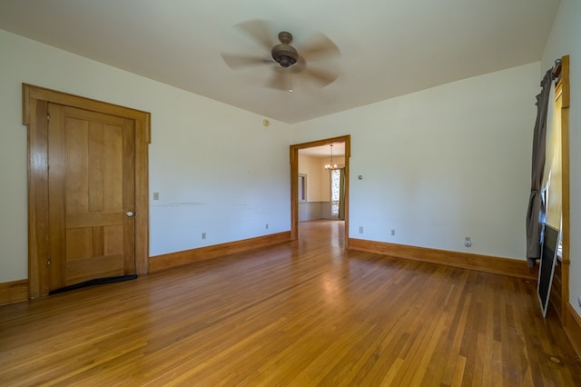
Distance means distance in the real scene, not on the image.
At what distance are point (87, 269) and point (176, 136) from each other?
2.27 metres

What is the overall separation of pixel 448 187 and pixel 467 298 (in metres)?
1.83

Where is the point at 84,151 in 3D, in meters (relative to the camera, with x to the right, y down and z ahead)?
(-2.74, -0.56, 3.09)

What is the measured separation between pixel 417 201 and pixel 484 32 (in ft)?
8.06

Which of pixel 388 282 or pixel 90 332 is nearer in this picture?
pixel 90 332

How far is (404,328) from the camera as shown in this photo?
2.03 meters

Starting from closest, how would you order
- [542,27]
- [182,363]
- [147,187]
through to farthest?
[182,363]
[542,27]
[147,187]

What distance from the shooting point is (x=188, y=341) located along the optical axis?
187cm

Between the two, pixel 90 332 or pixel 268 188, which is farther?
pixel 268 188

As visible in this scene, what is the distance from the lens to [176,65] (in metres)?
3.17

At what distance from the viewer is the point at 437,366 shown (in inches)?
62.4

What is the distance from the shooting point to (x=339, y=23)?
2.36 meters

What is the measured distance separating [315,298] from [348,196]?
2728 millimetres

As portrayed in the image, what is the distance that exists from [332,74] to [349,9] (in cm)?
117

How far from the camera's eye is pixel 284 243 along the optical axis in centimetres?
564

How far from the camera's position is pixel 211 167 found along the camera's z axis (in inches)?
173

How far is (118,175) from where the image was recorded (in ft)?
11.0

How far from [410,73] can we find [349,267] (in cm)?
306

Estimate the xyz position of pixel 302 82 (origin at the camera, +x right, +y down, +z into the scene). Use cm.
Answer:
(19, -171, 356)

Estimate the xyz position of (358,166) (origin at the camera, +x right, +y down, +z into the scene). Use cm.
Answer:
(140, -56, 481)

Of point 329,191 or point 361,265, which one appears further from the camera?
point 329,191

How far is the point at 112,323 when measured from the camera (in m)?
2.14

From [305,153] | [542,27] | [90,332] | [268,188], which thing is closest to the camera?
[90,332]
